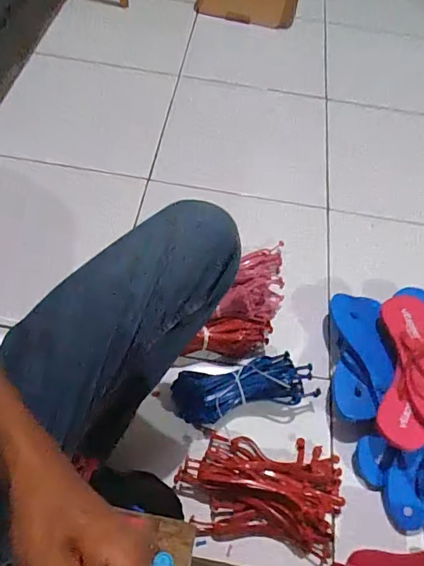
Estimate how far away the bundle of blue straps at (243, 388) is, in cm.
72.8
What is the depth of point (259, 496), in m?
0.637
